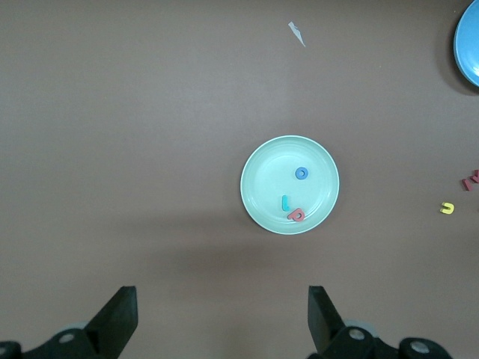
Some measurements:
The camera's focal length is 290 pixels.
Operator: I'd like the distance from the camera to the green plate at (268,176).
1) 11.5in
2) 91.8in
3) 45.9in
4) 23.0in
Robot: 4
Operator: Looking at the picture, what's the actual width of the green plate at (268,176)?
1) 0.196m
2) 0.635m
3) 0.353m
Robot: 1
